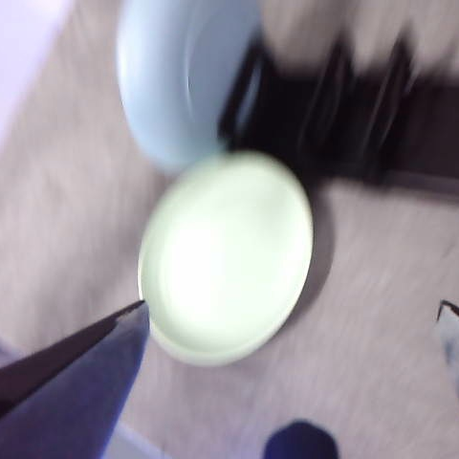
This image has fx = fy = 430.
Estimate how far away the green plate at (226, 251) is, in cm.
42.0
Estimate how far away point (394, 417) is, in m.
0.32
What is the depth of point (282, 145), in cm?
43.1
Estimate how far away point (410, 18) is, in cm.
42.7
